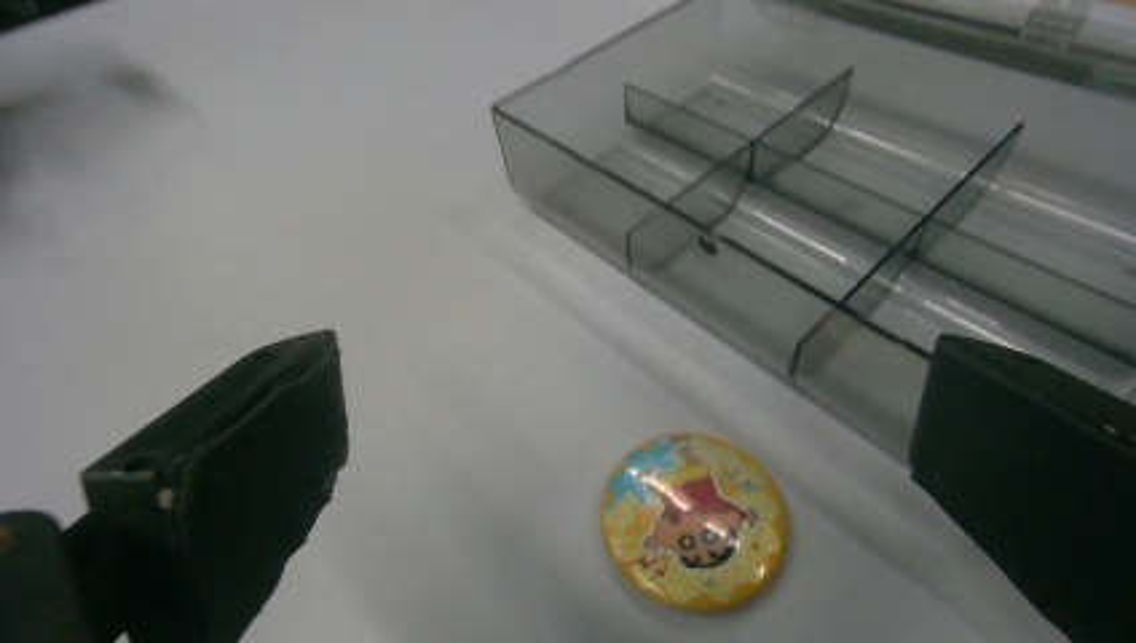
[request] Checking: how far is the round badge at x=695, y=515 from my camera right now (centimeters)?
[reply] Roughly 14.0 cm.
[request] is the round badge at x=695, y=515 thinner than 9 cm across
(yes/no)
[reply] yes
